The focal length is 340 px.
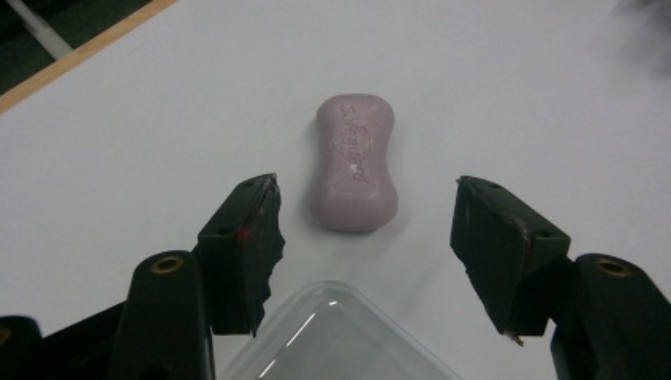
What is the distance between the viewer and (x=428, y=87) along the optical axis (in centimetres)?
25.9

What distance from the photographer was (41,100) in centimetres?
28.1

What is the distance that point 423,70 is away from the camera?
0.876 feet

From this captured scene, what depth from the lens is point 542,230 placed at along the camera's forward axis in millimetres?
73

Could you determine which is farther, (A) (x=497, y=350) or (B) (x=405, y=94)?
(B) (x=405, y=94)

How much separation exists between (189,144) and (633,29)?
1.177 ft

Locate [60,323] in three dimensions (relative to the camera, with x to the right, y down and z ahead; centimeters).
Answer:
(-15.9, 7.7, 19.7)

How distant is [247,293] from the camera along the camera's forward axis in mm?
75

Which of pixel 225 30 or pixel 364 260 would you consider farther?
pixel 225 30

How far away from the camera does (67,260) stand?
215 millimetres

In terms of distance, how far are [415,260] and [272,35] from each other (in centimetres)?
22.5

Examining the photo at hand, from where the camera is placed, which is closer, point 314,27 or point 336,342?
point 336,342

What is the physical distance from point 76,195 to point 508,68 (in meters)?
0.328

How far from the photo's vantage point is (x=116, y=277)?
0.207 meters

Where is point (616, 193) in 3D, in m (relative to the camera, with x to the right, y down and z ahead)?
(0.173, 0.002, 0.210)

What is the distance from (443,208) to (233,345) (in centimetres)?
14.5

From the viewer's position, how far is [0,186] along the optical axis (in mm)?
244

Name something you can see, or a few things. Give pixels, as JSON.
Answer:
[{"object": "clear plastic container", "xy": [333, 336]}]
